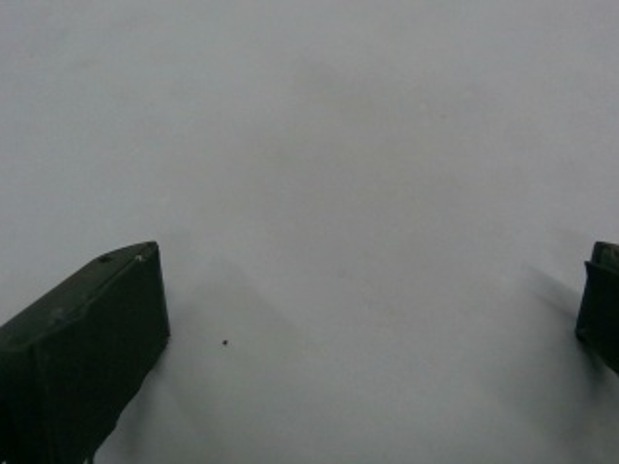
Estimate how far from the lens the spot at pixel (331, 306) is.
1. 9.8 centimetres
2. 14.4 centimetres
1
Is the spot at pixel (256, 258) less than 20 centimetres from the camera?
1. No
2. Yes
2
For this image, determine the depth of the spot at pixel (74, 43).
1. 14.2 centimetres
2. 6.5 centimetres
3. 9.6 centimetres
1
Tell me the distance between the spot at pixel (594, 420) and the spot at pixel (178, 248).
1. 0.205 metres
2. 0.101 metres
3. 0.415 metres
2
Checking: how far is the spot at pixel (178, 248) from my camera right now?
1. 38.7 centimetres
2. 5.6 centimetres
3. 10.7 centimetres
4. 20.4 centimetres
3
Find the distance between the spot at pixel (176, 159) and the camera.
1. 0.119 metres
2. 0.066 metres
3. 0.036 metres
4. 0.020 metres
1
